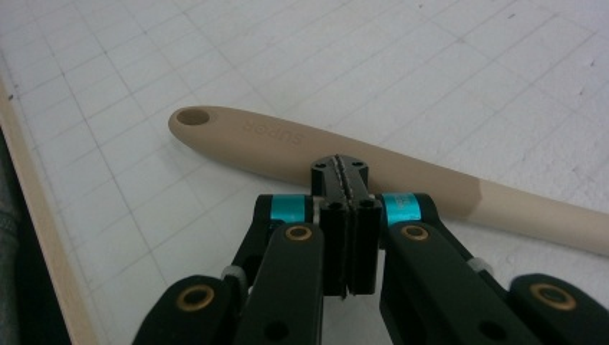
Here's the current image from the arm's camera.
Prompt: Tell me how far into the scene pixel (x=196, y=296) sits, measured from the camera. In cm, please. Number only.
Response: 5.6

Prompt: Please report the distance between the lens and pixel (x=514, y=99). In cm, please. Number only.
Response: 13.2

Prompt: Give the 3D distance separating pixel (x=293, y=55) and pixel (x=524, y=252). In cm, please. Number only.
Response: 12.6

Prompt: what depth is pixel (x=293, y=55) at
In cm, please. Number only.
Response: 15.4

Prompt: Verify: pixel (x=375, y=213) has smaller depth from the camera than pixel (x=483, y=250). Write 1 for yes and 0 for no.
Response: 1

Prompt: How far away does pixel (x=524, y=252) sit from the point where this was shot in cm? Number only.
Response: 10.3

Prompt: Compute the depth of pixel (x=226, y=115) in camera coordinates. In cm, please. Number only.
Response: 11.4

